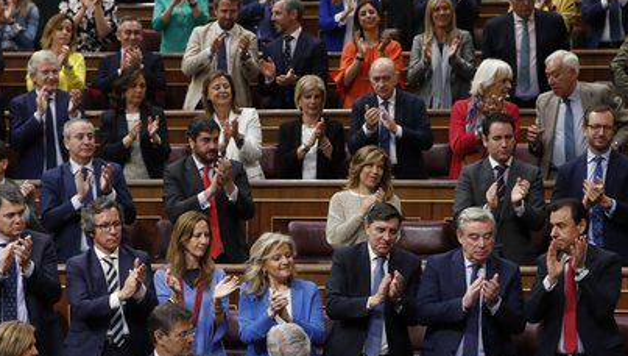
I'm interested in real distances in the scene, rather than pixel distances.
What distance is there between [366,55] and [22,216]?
15.3ft

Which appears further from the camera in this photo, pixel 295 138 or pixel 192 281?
pixel 295 138

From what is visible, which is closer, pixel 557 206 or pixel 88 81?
pixel 557 206

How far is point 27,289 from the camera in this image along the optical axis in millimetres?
16697

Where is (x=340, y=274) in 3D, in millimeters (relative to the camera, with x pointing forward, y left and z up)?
(16390, -95, -345)

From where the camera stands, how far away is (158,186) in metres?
19.4

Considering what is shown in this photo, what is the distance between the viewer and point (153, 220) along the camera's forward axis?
19.4 meters

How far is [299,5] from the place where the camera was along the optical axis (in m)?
21.4

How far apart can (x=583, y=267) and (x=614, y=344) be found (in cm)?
30

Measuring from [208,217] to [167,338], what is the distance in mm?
2978

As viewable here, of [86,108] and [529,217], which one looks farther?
[86,108]

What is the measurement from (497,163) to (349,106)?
332 centimetres

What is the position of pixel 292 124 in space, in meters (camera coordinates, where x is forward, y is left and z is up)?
(19.86, 0.10, 0.23)

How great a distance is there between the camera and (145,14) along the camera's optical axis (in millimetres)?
24625

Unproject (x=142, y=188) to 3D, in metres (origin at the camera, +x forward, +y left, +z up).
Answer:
(19.43, 0.73, -0.04)

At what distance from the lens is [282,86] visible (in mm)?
21361

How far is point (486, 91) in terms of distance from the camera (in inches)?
753

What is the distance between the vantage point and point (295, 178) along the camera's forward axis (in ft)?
65.2

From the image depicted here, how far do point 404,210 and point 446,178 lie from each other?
88cm

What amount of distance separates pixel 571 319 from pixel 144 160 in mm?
4250

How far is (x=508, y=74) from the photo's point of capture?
19209 millimetres
